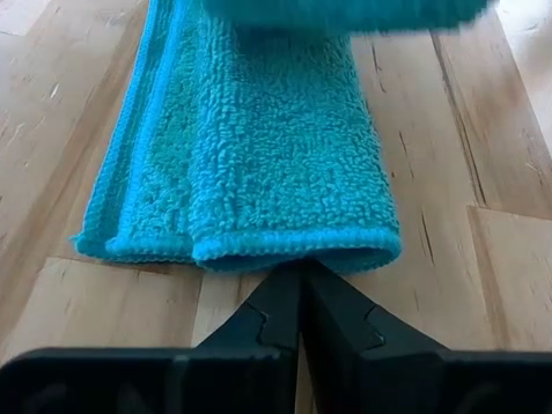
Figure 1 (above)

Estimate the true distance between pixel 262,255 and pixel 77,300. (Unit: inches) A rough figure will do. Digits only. 2
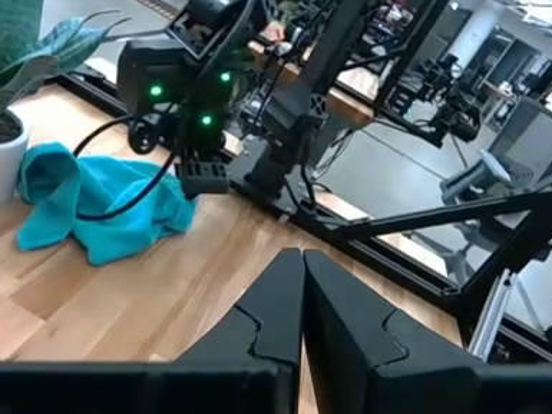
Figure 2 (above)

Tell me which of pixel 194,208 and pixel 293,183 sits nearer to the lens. pixel 194,208
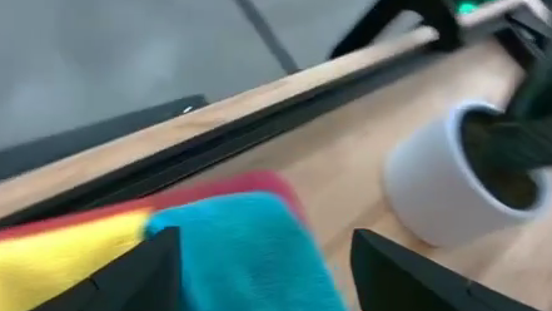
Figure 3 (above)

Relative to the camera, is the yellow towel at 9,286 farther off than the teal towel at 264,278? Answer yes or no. no
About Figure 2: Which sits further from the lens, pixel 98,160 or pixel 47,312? pixel 98,160
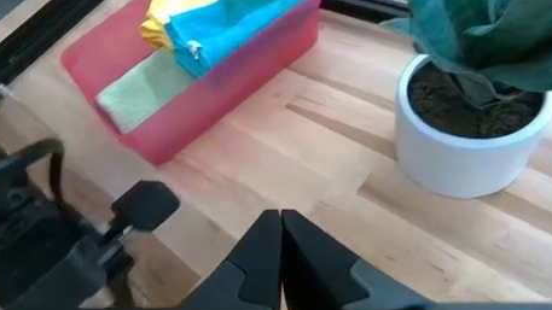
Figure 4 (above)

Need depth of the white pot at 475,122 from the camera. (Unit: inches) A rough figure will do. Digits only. 11
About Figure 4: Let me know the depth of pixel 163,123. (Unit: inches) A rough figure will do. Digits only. 15
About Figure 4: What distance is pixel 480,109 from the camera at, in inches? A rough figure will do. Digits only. 11
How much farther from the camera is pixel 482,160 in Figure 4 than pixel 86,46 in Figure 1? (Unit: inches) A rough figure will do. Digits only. 5
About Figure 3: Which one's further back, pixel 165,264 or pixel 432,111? pixel 432,111
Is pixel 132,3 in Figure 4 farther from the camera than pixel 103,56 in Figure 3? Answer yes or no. no
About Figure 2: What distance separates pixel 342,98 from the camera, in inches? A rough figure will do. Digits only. 62
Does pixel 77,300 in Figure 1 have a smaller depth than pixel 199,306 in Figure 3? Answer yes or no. yes
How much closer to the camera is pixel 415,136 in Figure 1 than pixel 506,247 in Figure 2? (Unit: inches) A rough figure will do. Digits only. 20
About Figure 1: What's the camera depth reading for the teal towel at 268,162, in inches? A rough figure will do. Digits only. 4
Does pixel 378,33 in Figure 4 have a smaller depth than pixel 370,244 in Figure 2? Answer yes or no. yes
